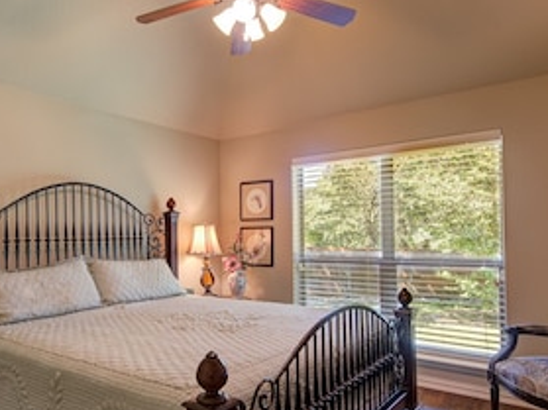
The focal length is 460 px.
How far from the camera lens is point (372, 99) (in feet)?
13.9

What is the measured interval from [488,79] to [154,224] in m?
3.10

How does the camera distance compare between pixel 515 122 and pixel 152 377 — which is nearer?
pixel 152 377

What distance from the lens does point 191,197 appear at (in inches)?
191

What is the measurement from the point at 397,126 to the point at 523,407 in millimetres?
2383

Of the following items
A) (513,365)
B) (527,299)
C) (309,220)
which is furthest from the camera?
(309,220)

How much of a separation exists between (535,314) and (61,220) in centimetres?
373

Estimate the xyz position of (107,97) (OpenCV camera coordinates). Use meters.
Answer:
(-1.47, -0.92, 3.84)

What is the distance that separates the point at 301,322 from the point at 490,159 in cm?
216

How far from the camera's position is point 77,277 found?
10.2 ft

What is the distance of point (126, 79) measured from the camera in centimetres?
383

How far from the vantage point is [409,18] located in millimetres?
3573

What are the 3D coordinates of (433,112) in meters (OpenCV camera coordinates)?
(1.27, -0.75, 4.05)

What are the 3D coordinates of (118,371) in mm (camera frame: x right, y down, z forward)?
(-637, 677, 1743)

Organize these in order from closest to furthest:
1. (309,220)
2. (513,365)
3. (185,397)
1. (185,397)
2. (513,365)
3. (309,220)

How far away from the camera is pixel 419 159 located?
4164 millimetres

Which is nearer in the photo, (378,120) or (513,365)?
(513,365)

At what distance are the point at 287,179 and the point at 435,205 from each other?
142 cm

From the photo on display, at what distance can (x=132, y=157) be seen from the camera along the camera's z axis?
4.20 metres

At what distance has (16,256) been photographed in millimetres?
3244

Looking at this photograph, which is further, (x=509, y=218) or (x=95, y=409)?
(x=509, y=218)

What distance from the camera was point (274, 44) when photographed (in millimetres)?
4137

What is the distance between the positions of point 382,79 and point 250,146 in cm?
159
